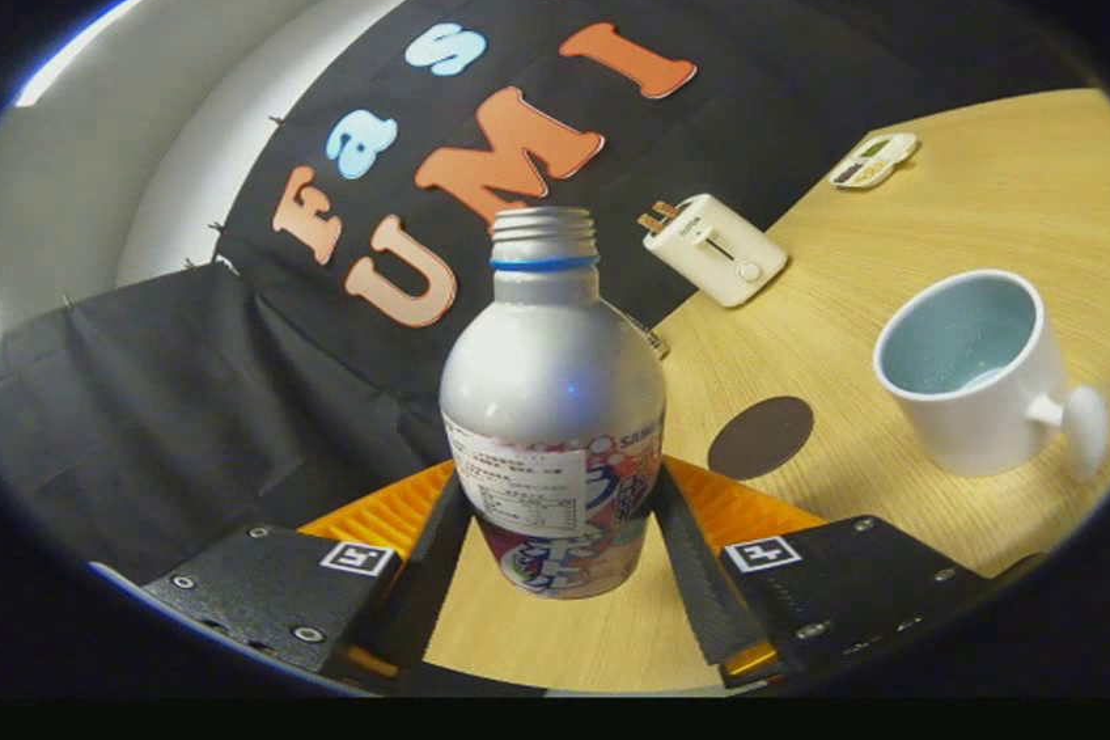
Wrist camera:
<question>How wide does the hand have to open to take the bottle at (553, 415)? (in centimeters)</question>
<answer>5.8 centimetres.</answer>
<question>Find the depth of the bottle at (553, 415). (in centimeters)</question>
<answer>9.4 centimetres.</answer>
